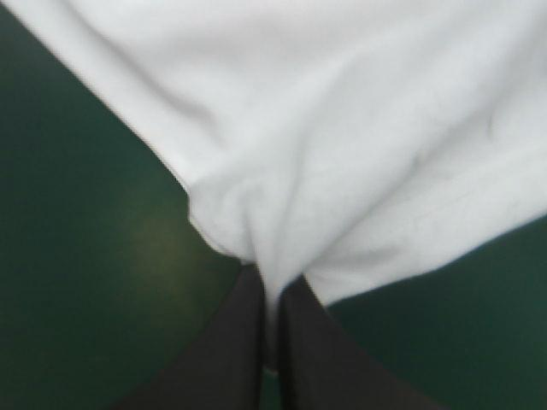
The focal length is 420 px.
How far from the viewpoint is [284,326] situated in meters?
0.091

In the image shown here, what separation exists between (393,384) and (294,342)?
0.066ft

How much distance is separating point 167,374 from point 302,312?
3.2cm

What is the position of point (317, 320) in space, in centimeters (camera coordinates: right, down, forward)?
(1.0, 2.8, 8.6)

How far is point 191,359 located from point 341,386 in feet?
0.084

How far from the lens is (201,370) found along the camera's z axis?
69 millimetres

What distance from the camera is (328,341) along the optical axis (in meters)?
0.079

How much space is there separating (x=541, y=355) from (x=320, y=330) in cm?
13.3

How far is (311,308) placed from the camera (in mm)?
91

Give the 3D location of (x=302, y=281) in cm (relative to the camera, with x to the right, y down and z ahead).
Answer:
(0.8, 2.4, 10.5)

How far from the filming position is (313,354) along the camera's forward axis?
2.91 inches

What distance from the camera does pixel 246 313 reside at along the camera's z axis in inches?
3.48

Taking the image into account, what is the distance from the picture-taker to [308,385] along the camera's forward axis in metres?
0.064

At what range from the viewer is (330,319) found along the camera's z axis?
0.088 meters

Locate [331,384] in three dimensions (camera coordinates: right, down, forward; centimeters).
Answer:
(0.9, 3.0, 6.4)

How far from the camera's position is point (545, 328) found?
165 mm

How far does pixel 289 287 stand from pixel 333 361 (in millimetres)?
30
